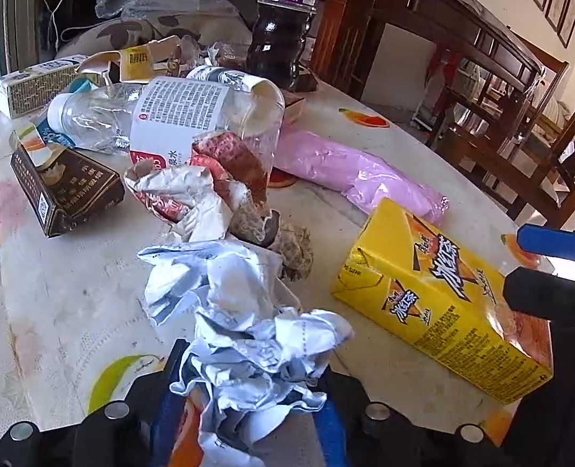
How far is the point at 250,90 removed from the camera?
211 mm

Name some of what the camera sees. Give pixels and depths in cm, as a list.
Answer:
- crumpled paper (248, 363): 8.7 cm
- table (34, 294): 11.6 cm

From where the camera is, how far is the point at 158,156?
0.180 metres

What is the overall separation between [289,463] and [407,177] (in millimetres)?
201

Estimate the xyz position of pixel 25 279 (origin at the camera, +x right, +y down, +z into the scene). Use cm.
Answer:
(-12.5, 1.9, 11.9)

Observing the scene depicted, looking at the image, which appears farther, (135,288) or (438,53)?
(438,53)

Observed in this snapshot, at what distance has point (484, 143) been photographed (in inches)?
27.16

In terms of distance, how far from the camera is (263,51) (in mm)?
319

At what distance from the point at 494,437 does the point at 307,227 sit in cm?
16.8

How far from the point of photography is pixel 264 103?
188 mm

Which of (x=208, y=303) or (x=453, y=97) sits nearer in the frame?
(x=208, y=303)

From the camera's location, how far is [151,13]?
0.575 m

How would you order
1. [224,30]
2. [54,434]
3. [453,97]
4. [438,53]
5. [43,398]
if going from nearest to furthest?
1. [54,434]
2. [43,398]
3. [224,30]
4. [453,97]
5. [438,53]

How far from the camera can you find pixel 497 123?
3.157ft

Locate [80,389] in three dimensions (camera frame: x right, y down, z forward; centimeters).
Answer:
(-7.7, 5.8, 9.5)

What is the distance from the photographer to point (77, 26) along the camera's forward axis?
1.802 feet

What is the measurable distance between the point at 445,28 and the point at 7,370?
840mm

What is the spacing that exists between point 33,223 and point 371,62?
1.706 metres
